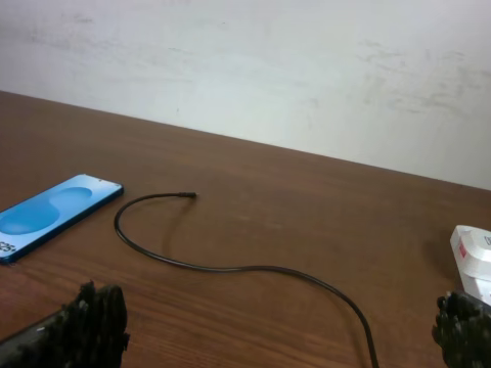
the phone lateral side: left
